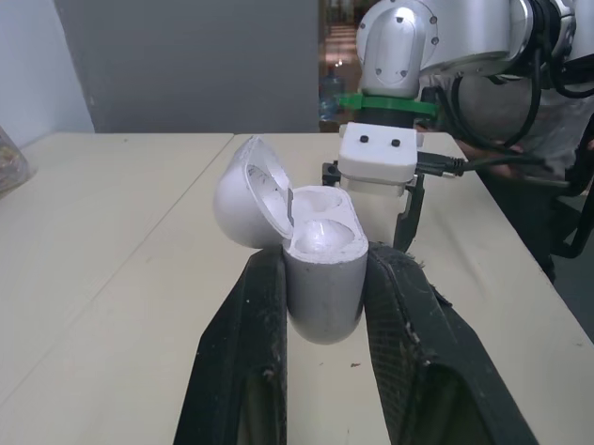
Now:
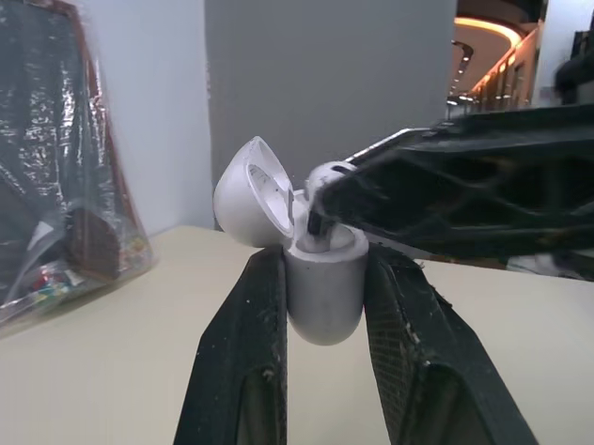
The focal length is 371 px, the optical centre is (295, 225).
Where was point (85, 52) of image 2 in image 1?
out of view
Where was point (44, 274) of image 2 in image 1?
out of view
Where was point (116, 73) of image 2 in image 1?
out of view
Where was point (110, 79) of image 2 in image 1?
out of view
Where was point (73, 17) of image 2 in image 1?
out of view
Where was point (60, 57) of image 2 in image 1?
out of view
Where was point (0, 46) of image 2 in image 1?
out of view
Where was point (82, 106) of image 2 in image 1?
out of view
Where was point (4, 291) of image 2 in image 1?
out of view
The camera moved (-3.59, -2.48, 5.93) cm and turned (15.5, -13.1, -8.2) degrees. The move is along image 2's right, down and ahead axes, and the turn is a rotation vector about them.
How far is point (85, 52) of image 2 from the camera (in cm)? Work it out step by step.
Same point in image 1: out of view, so can't triangulate
Estimated depth ≈ 49.6 cm
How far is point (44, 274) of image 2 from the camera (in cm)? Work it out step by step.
Same point in image 1: out of view, so can't triangulate
Estimated depth ≈ 40.6 cm
